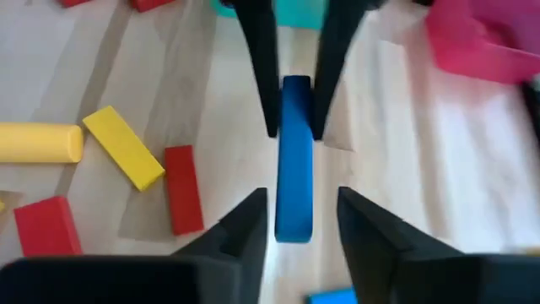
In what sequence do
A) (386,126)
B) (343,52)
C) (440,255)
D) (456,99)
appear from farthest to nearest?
1. (456,99)
2. (386,126)
3. (343,52)
4. (440,255)

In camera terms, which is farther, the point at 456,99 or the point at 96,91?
the point at 456,99

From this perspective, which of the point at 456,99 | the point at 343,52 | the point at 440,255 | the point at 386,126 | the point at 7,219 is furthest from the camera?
the point at 456,99

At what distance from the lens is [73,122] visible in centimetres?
23.2

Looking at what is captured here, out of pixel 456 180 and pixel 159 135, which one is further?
pixel 456 180

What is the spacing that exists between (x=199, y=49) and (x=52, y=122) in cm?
15.2

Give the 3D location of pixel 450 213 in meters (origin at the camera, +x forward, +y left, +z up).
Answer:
(0.322, -0.209, -0.071)

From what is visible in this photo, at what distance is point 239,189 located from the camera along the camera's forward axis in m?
0.257

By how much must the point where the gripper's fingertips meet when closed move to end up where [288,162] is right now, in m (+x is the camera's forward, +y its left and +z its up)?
(0.010, 0.004, 0.015)

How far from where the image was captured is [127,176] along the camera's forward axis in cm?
23.1

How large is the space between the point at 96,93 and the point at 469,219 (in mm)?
427

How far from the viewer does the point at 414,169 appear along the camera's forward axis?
12.91 inches

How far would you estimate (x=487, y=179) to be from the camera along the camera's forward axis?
1.180 ft

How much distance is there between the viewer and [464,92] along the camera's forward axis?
0.405 meters

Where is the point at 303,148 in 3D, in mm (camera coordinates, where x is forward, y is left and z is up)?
(120, -13, 2)

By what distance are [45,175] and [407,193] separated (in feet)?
1.143

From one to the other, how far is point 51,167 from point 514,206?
0.519 metres

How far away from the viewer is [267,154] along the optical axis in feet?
0.909

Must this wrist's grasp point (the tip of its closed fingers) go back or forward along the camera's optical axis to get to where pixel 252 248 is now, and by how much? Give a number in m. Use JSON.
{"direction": "back", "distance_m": 0.031}

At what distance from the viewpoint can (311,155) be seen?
0.395 feet

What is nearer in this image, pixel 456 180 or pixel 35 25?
pixel 35 25

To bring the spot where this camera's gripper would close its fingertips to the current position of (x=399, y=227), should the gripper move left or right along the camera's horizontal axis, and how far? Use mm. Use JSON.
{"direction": "right", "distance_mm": 22}

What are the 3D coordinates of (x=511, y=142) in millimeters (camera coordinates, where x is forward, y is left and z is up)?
(399, -351, 17)

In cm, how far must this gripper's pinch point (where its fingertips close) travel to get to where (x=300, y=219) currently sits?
0.9

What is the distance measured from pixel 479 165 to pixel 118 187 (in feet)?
1.406

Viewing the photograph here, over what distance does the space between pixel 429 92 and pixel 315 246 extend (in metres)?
0.276

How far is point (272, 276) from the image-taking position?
0.241m
